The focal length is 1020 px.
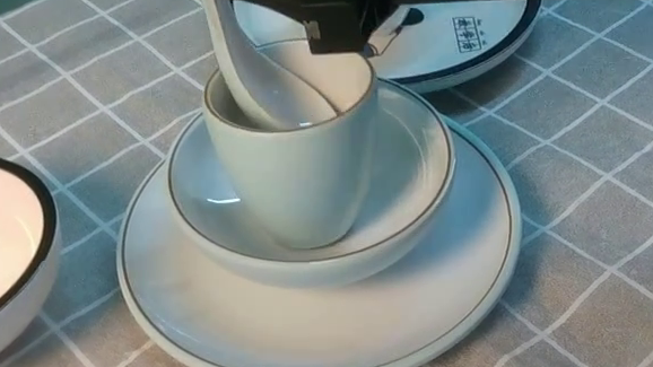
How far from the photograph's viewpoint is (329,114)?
1.472ft

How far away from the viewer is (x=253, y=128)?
1.450ft

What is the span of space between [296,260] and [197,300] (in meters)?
0.05

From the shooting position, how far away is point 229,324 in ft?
1.46

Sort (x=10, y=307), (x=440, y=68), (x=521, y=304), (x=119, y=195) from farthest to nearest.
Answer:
(x=440, y=68)
(x=119, y=195)
(x=521, y=304)
(x=10, y=307)

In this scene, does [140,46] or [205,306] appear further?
[140,46]

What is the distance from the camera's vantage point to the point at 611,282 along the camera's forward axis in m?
0.45

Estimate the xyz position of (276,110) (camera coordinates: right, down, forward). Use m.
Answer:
(-0.022, -0.032, 0.441)

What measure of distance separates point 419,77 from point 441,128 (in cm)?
8.1

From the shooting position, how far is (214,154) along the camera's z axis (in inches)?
18.51

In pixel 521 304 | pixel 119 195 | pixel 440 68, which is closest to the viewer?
pixel 521 304

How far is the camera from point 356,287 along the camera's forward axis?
457mm

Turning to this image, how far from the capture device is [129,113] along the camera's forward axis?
56.9 cm

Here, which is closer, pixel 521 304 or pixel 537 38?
pixel 521 304

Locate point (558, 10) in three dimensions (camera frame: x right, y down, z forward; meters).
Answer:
(0.142, -0.106, 0.609)

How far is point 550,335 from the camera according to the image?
437 mm

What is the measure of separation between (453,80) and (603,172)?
95mm

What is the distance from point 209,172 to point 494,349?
14.8cm

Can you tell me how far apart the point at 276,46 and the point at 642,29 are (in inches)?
9.90

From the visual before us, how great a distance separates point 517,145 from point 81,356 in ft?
0.76

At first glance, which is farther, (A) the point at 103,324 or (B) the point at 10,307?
(A) the point at 103,324

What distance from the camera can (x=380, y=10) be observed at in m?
0.38

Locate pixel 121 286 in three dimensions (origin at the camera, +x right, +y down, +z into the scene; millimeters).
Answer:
(-87, 43, 451)
